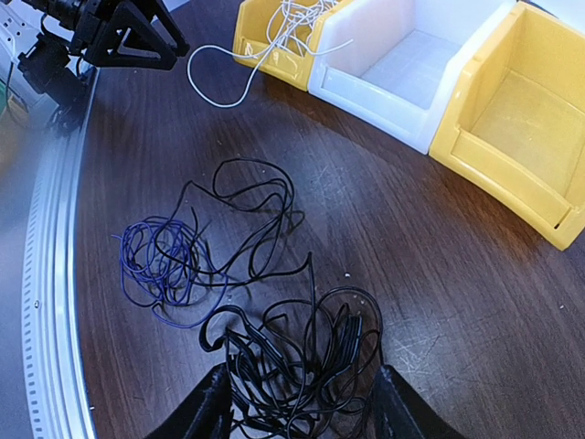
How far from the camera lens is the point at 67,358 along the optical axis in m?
0.241

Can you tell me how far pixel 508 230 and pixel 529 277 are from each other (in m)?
0.038

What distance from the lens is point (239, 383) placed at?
7.59 inches

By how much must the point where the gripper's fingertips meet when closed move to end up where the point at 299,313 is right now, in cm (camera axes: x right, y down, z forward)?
(0.0, 1.2, 11.7)

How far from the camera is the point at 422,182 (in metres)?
0.225

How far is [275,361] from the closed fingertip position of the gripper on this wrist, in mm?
87

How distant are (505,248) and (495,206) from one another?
34 millimetres

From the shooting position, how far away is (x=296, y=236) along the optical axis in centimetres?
23.4

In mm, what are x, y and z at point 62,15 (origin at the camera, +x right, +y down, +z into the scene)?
(-226, -195, 195)

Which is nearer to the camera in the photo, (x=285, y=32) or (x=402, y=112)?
(x=402, y=112)

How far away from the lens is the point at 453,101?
0.576 feet

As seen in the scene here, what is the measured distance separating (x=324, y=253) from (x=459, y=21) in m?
0.273

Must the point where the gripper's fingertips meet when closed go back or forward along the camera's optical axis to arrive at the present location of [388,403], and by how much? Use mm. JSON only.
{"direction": "back", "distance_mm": 18}

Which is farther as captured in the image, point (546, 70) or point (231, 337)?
point (546, 70)

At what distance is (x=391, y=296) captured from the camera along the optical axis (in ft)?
0.648

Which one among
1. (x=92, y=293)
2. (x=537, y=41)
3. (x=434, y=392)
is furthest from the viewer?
(x=92, y=293)

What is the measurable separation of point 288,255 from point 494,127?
20.7cm

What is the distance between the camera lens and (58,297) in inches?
10.91

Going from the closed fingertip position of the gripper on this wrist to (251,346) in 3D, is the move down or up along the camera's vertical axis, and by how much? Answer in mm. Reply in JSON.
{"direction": "down", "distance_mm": 37}

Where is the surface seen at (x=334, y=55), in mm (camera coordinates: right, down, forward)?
(32, -138, 239)

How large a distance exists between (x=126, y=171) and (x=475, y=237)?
0.358 m

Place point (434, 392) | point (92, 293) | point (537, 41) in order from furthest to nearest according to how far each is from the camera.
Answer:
point (92, 293) → point (537, 41) → point (434, 392)

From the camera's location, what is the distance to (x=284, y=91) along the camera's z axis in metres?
0.306

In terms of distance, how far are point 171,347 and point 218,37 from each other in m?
0.413

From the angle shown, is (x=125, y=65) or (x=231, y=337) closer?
(x=231, y=337)

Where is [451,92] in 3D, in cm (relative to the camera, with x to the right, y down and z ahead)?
(10.1, -8.1, 17.5)

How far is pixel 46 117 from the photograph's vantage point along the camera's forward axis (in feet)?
1.640
